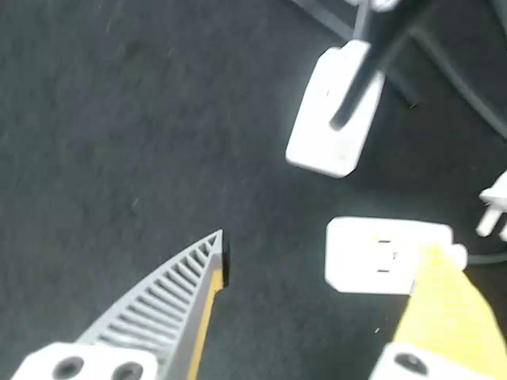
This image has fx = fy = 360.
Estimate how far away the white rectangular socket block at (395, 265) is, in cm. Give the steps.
Physical span ≈ 3.1 cm
Opposite edges: (394, 294), (398, 219)
Span in the image = √((398 − 394)² + (294 − 219)²) = 75 px
Depth = focal length × physical span / span in the image = 360 × 3.1 / 75 = 14.9 cm
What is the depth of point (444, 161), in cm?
16.8
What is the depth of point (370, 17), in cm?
17.0
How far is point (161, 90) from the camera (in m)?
0.181
